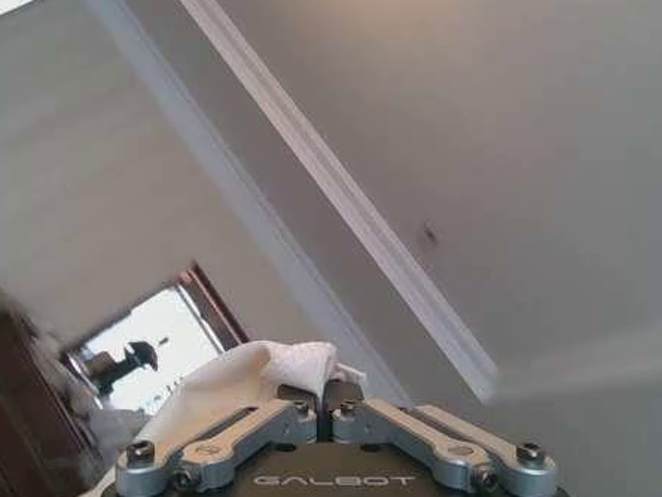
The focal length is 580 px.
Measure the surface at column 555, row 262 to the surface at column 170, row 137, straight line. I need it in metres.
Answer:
They're about 2.80 m apart.
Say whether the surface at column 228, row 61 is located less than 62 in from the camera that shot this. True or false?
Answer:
False
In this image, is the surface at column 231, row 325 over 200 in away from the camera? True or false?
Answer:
False
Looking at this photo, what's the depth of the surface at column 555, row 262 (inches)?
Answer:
Maybe 75 in.
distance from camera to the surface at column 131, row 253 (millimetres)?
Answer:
Its depth is about 3592 mm.
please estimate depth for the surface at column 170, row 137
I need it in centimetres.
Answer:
Somewhere near 389 cm.
